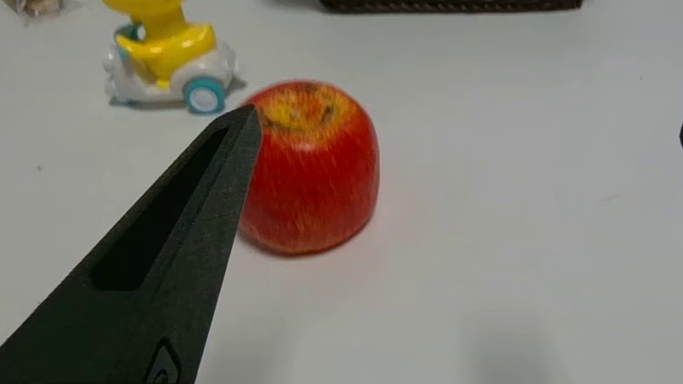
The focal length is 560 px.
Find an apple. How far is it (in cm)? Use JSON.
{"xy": [310, 163], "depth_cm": 25.4}
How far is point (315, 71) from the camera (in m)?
0.438
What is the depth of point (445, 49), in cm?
46.3
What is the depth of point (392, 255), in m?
0.286
